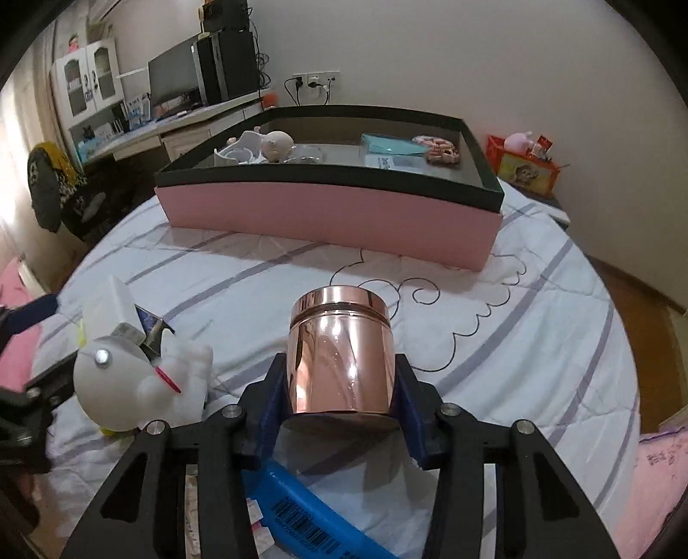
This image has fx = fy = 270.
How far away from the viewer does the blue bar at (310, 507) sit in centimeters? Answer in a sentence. The range from the camera to the blue bar at (310, 507) is 7.3 centimetres.
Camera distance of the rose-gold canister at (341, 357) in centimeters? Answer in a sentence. The range from the camera to the rose-gold canister at (341, 357) is 9.2 centimetres.
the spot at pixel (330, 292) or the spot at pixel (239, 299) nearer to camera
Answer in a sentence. Out of the spot at pixel (330, 292) and the spot at pixel (239, 299), closest to the camera is the spot at pixel (330, 292).
